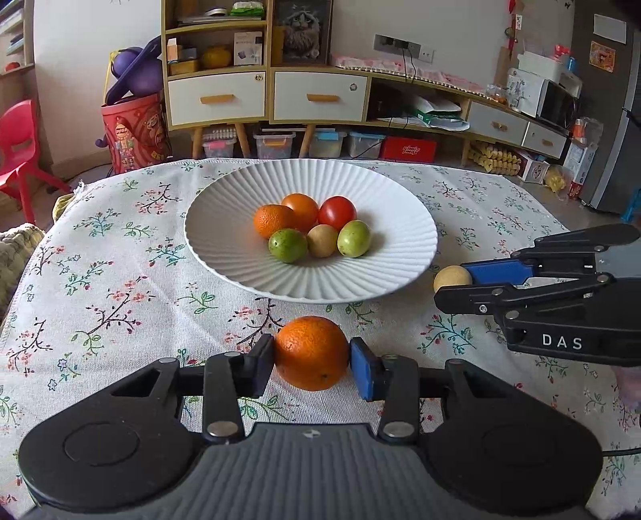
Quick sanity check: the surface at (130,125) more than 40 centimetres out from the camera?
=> Yes
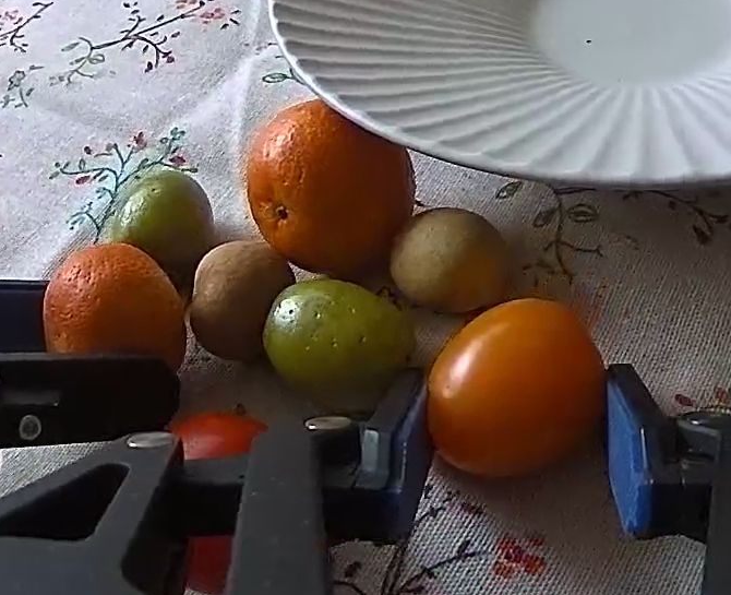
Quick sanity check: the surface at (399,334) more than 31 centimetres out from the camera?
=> No
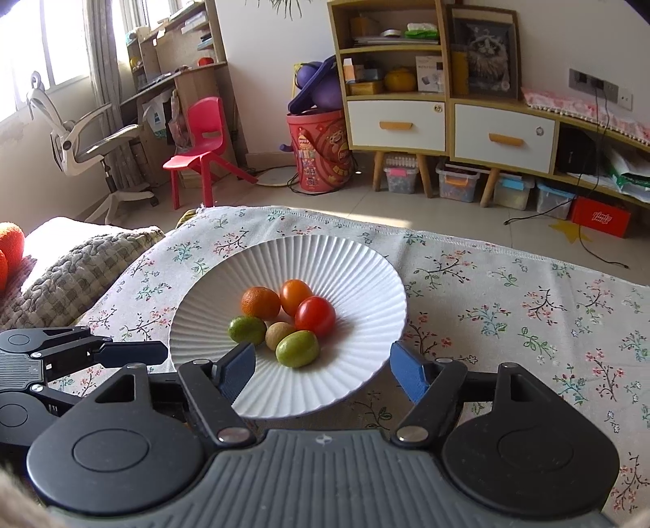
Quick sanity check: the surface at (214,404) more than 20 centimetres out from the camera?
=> No
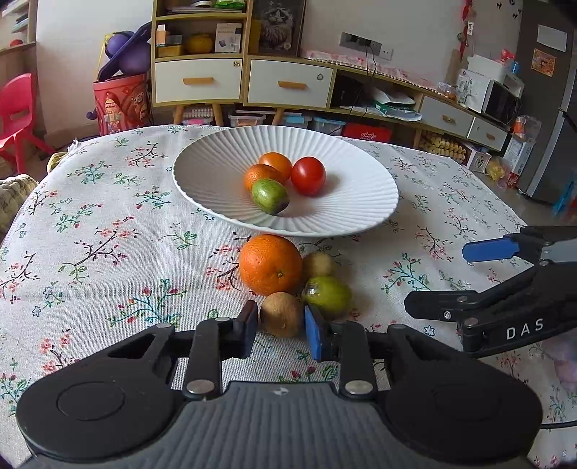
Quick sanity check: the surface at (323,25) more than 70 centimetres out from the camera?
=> Yes
